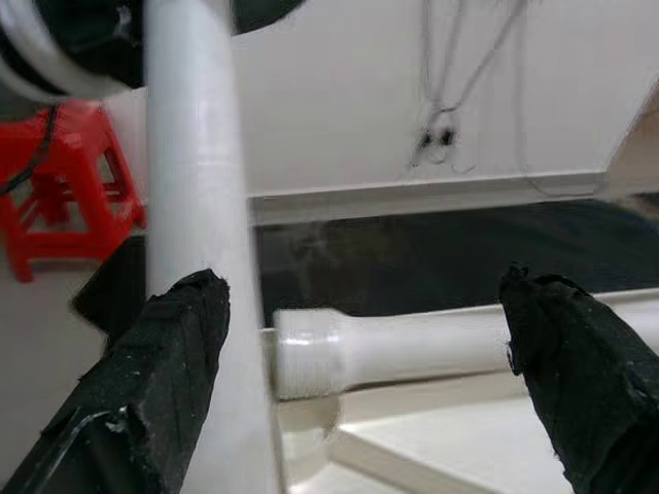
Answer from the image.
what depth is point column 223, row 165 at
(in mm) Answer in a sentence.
The estimated depth of point column 223, row 165 from the camera is 166 millimetres.
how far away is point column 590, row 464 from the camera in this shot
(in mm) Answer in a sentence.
Measured from the camera, point column 590, row 464 is 70 millimetres away.
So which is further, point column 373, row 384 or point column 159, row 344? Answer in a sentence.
Out of point column 373, row 384 and point column 159, row 344, the one further from the camera is point column 373, row 384.
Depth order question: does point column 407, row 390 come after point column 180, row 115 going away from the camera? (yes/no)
Yes.
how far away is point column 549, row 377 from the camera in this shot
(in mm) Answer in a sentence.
The estimated depth of point column 549, row 377 from the camera is 82 millimetres.
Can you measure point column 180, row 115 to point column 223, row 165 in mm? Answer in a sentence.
Measured in 3D, the distance from point column 180, row 115 to point column 223, row 165 is 25 millimetres.
